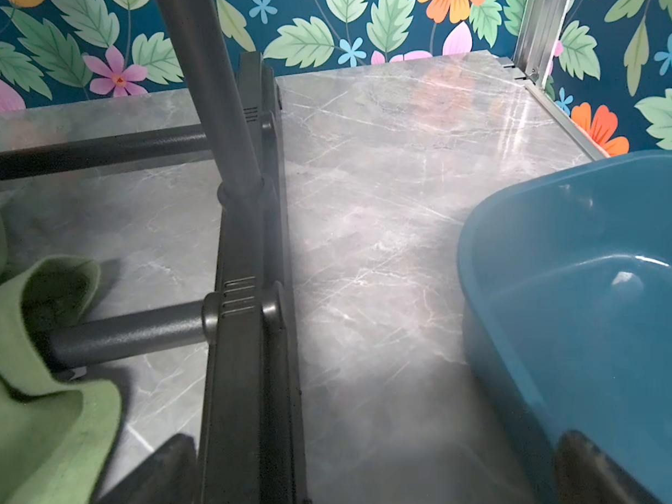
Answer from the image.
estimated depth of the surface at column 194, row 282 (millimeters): 233
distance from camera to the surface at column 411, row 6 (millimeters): 387
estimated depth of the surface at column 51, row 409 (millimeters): 185
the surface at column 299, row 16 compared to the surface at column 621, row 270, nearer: surface at column 621, row 270
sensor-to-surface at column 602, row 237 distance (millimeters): 205
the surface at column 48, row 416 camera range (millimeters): 183
